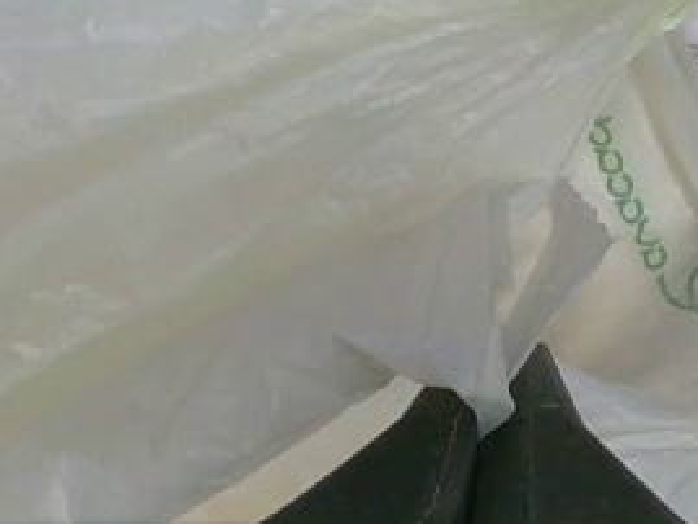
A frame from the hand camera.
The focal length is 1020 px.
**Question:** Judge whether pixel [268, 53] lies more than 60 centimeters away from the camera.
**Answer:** no

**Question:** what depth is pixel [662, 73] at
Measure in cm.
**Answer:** I'd say 30.5 centimeters.

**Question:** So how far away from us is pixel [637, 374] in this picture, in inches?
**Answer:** 13.5 inches.

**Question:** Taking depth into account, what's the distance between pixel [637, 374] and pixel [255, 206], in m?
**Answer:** Roughly 0.149 meters.

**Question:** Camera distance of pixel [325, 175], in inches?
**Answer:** Roughly 10.6 inches.

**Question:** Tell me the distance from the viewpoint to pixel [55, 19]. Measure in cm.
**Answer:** 26.9 centimeters.

